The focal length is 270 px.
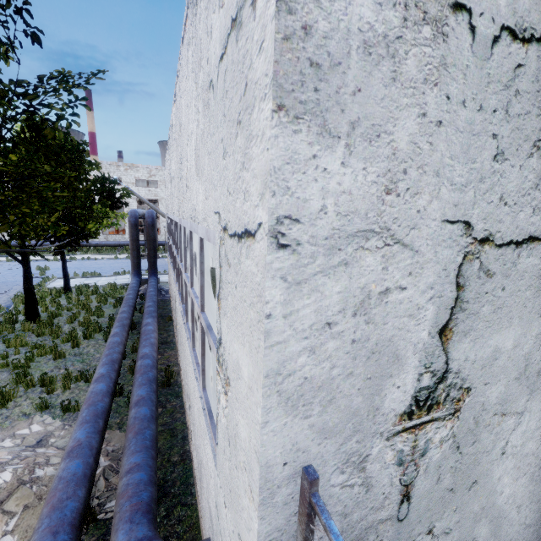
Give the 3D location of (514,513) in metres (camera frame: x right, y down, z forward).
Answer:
(2.63, 2.62, 2.91)

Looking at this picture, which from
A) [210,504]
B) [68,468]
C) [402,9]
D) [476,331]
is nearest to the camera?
[402,9]

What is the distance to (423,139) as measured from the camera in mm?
1428

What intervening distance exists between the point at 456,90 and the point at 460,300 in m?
1.25

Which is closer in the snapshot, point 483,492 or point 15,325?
point 483,492

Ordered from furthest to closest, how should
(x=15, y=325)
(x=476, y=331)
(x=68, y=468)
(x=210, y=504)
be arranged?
(x=15, y=325)
(x=68, y=468)
(x=210, y=504)
(x=476, y=331)

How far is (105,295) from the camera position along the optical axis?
16328 mm

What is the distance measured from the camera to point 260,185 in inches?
49.5

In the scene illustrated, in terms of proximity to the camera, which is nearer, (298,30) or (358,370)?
(298,30)

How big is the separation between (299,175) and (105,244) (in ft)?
125

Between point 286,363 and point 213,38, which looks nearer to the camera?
point 286,363

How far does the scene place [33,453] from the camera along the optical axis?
552 cm

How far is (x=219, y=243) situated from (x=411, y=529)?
2.77m

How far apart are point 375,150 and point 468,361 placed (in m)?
1.72

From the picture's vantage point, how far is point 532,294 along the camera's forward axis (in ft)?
7.06

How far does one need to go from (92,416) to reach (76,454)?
0.92 metres

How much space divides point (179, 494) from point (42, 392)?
567 centimetres

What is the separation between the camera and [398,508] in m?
2.05

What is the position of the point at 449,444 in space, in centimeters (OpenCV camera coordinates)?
(141, 137, 213)

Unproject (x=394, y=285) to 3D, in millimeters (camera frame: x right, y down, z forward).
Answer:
(715, 85, 1562)

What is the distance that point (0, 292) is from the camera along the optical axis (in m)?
16.6

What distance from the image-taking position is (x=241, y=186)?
61.0 inches

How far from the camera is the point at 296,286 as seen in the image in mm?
1315
